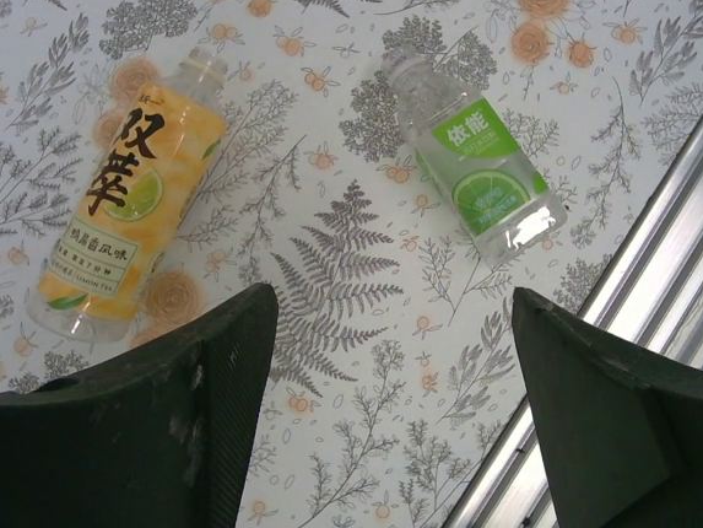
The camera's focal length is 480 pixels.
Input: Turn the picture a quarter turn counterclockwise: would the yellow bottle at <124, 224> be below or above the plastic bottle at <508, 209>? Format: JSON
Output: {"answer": "below"}
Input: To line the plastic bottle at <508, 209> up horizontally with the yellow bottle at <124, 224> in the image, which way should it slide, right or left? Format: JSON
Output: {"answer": "left"}
